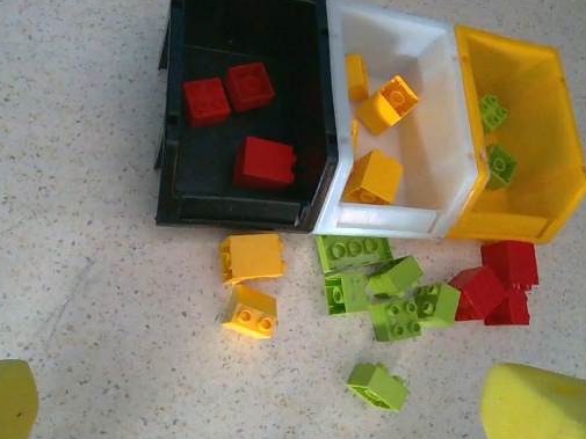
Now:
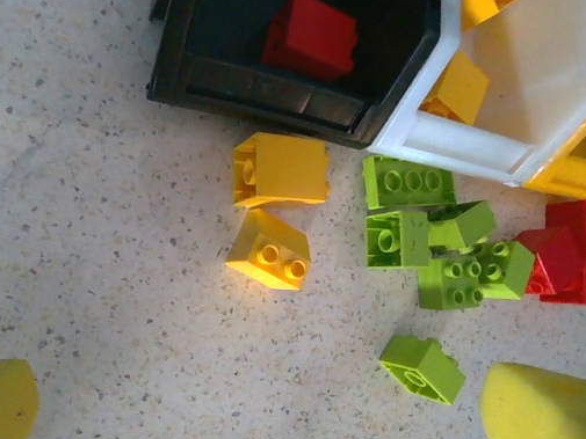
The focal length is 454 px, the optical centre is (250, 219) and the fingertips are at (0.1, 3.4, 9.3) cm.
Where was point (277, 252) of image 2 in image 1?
[251, 314]
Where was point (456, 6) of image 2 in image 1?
[348, 136]
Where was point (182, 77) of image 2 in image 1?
[176, 209]
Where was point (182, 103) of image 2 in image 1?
[179, 224]
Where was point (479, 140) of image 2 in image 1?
[395, 214]
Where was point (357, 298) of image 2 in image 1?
[324, 339]
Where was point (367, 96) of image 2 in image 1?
[301, 199]
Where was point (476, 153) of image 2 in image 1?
[395, 223]
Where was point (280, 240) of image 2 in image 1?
[253, 305]
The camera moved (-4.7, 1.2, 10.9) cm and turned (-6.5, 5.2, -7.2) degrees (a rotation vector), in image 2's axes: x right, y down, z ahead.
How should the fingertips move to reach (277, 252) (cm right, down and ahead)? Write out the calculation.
Match in image 1: (251, 314)
Lens distortion: small
Without the rotation = (251, 314) rotated by (6.5, -5.2, 7.2) degrees = (201, 259)
Shift in x = 201 - 277 = -76 px
Pixels from centre = 201 - 250 = -49 px
Depth = (focal length * move right - pixels from centre * move ahead) / shift = (454 * (-4.7) - (-49) * 10.9) / (-76) = (-2133.8 - (-534.1)) / (-76) = -1599.7 / (-76) = 21.0 cm
Right of the camera = (x - centre x) * depth / focal length = (277 - 250) * 21.0 / 454 = 1.2 cm
Down from the camera = (y - centre y) * depth / focal length = (252 - 219) * 21.0 / 454 = 1.5 cm
From the fingertips = (right, down, depth) - fingertips = (1.2, 1.5, 21.0) - (0.1, 3.4, 9.3) = (1.1, -1.9, 11.7) cm
Between the fingers? no
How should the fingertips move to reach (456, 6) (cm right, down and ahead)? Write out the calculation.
Match in image 1: (348, 136)
Lens distortion: small
Without the rotation = (348, 136) rotated by (6.5, -5.2, 7.2) degrees = (321, 94)
Shift in x = 321 - 456 = -135 px
Pixels from centre = 321 - 250 = 71 px
Depth = (focal length * move right - pixels from centre * move ahead) / shift = (454 * (-4.7) - 71 * 10.9) / (-135) = (-2133.8 - 773.9) / (-135) = -2907.7 / (-135) = 21.5 cm
Right of the camera ≈ 9.9 cm
Down from the camera ≈ -10.3 cm
From the fingertips = (right, down, depth) - fingertips = (9.9, -10.3, 21.5) - (0.1, 3.4, 9.3) = (9.8, -13.7, 12.2) cm
Between the fingers? no
